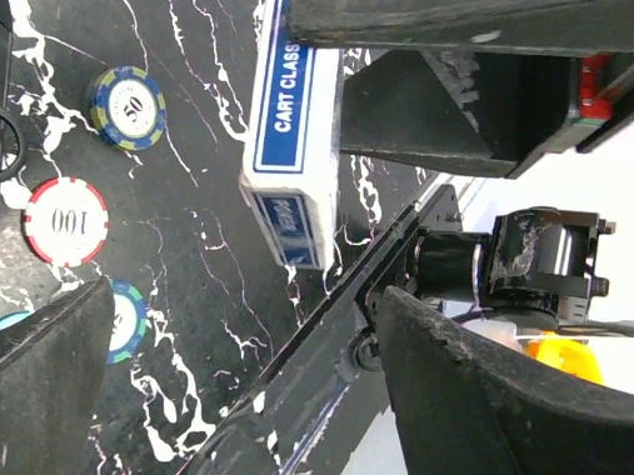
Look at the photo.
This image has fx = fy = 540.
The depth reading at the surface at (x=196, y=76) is 29 centimetres.
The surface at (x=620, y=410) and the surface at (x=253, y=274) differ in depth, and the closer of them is the surface at (x=620, y=410).
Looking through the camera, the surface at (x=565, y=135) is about 17 centimetres away.
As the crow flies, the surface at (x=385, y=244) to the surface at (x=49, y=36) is 32 centimetres.
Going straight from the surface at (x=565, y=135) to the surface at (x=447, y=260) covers 31 centimetres.
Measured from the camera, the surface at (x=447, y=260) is 47 centimetres away.
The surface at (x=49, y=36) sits 22 centimetres from the camera.
